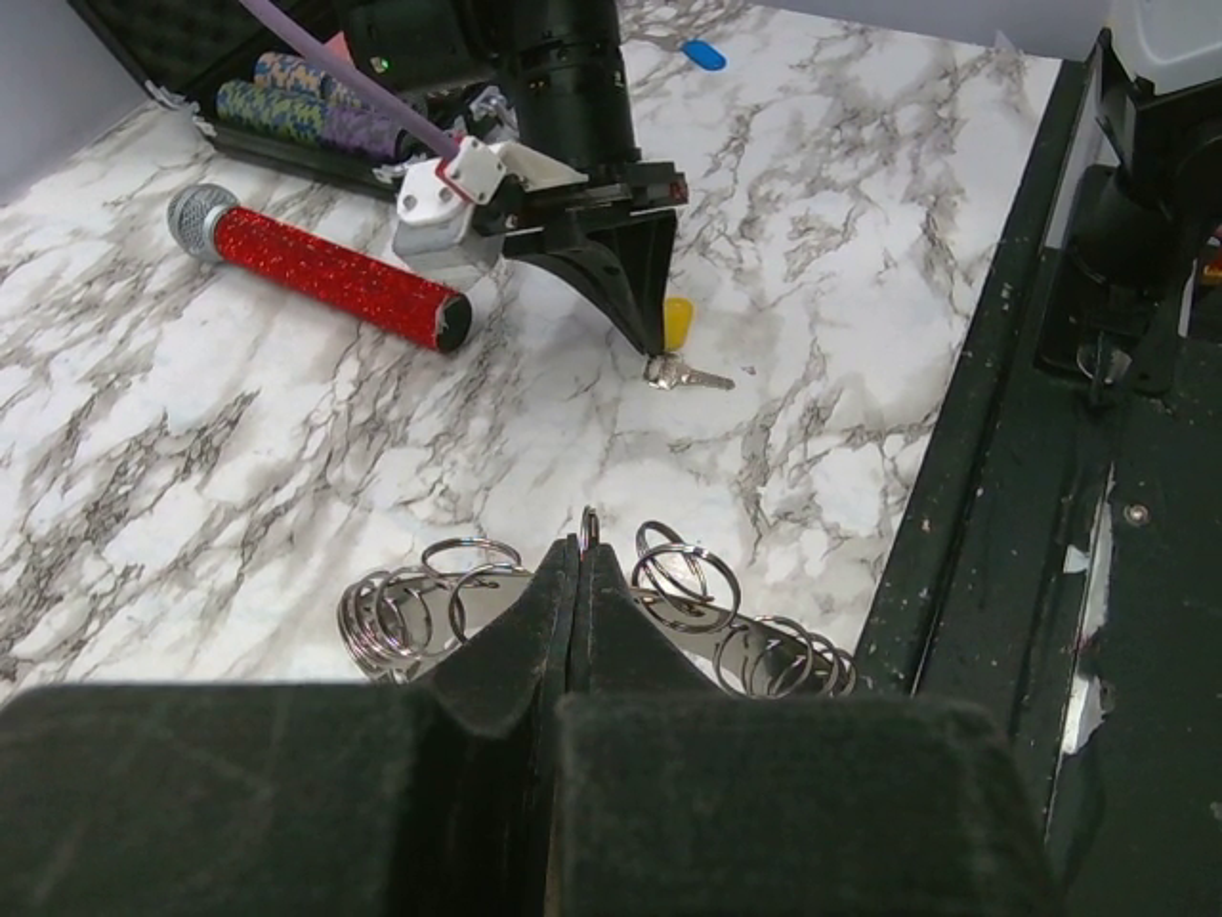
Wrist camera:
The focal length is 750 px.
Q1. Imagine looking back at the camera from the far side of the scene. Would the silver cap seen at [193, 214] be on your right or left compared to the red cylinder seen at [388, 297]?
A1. right

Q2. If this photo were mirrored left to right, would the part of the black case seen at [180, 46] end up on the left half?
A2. no

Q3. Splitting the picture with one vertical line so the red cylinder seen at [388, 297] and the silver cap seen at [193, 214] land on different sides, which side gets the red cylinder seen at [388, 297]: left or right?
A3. right

